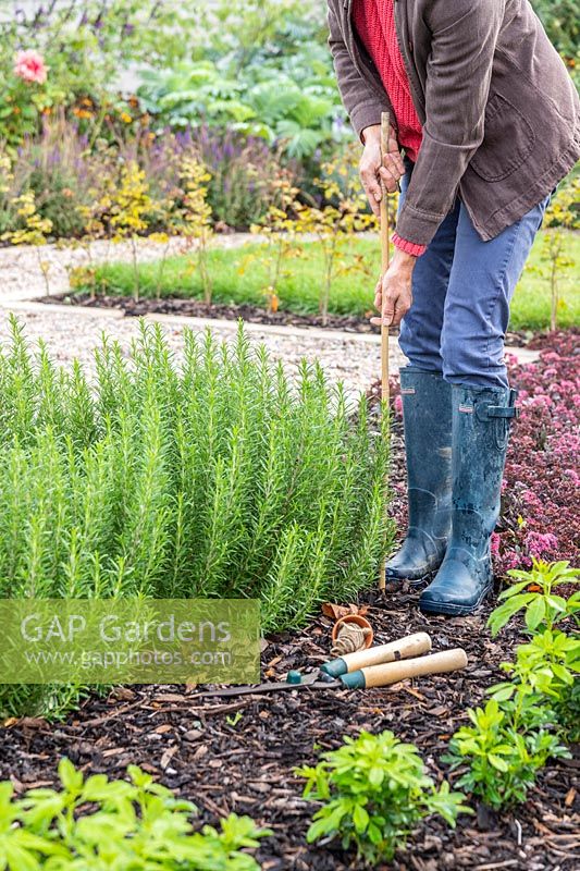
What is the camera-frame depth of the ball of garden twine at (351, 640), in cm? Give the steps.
Edge pixels: (331, 646), (367, 646)
True size across the line of sight ~ 8.6 cm
Apparent size = 367 - 331 = 36 px
Focal length ~ 1090 px
Depth = focal length * true size / apparent size = 1090 * 8.6 / 36 = 260.4 cm
